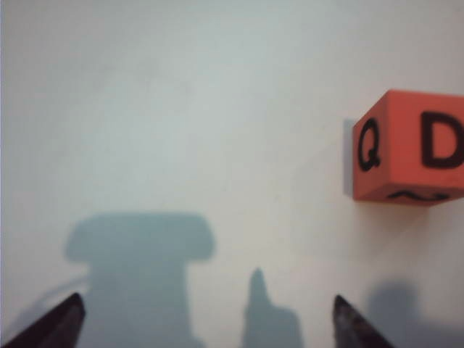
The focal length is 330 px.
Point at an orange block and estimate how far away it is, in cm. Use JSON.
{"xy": [406, 155], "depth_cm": 16.9}
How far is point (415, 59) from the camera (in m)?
0.24
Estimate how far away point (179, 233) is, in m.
0.20
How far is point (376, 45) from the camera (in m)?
0.24
